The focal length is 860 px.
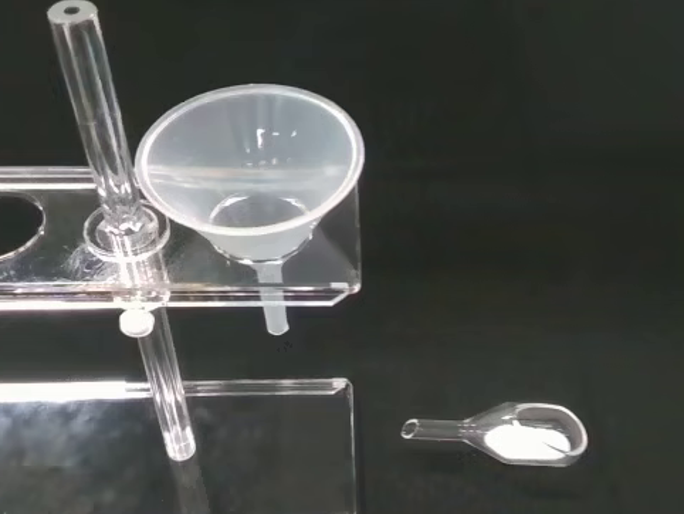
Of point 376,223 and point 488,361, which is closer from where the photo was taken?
point 488,361

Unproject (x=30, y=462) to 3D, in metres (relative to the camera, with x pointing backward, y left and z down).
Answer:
(-0.500, 0.176, 0.116)

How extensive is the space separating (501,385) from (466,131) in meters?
0.257

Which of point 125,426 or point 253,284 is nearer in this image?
point 253,284

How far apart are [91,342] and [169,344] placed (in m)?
0.153

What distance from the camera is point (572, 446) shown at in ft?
1.637

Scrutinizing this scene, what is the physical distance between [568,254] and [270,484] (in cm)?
27.3

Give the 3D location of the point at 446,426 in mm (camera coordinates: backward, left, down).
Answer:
(-511, -62, 101)

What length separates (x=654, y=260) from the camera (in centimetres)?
61.7

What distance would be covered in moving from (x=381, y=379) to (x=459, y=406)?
5.1 centimetres

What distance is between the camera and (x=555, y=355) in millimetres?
556

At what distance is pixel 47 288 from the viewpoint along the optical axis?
1.161 ft

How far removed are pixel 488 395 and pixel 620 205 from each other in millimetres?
213

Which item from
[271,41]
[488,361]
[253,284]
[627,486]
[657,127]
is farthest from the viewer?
[271,41]

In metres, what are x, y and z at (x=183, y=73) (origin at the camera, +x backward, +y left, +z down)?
(-0.772, 0.139, -0.162)

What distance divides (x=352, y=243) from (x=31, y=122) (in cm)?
45.3

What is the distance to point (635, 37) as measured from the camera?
2.685 feet

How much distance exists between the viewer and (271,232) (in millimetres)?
320

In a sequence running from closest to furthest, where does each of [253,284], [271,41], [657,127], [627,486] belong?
[253,284], [627,486], [657,127], [271,41]

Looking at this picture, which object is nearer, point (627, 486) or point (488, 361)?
point (627, 486)

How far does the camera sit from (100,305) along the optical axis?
358mm

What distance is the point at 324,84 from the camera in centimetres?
76.3

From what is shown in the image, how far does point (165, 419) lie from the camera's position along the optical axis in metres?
0.467
